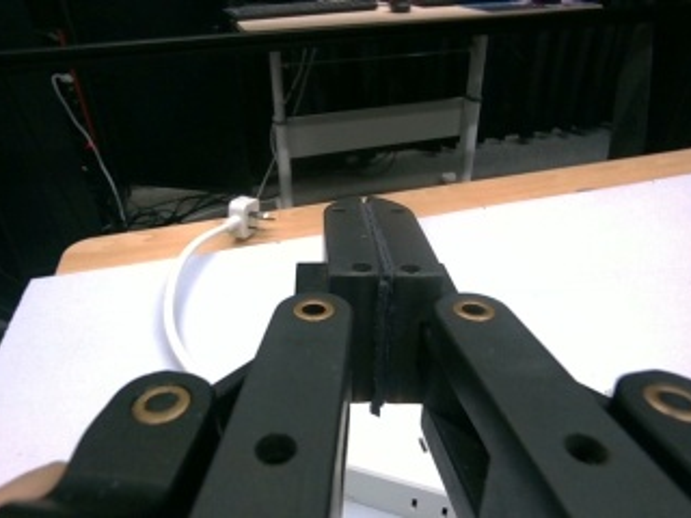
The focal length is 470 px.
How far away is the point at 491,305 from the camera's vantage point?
0.263 ft

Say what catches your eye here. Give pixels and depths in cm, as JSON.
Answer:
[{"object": "plug", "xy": [242, 212], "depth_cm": 43.6}, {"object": "strip", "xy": [381, 491], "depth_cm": 20.3}]

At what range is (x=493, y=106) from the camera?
2.427 m

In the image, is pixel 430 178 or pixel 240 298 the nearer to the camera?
pixel 240 298

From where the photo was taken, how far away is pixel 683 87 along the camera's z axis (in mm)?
1263

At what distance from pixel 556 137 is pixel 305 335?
2856 mm

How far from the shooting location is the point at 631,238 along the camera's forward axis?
40.7 cm

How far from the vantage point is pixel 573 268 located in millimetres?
371

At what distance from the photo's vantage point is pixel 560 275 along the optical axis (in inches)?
14.31

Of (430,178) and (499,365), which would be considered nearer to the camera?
(499,365)

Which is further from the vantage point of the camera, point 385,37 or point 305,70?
point 305,70

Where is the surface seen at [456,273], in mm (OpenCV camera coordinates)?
(86, 11, 367)

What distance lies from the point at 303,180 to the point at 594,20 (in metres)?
1.234

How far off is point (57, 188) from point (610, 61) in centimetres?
256.9

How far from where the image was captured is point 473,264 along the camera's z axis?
0.379 metres

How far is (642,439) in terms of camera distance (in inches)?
2.23

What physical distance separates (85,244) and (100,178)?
1477 mm

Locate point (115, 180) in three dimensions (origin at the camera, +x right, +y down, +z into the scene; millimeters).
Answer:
(-961, -329, 1922)
